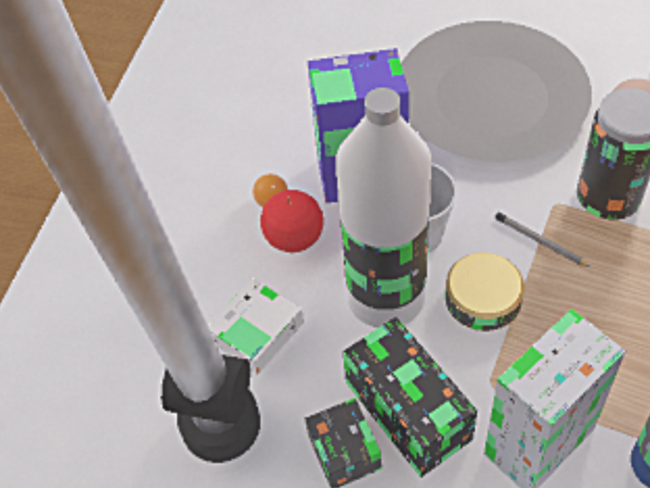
Estimate the distance from the camera to the box at (551,401). [inches] -> 30.7 inches
Which is further into the scene, the jar at (621,153) or the point at (390,128)? -> The jar at (621,153)
Depth estimate for the point at (526,430), please. [inches] -> 32.1 inches
Please tell me the depth of the point at (282,209) as seen from the camera. [inches] -> 41.0 inches
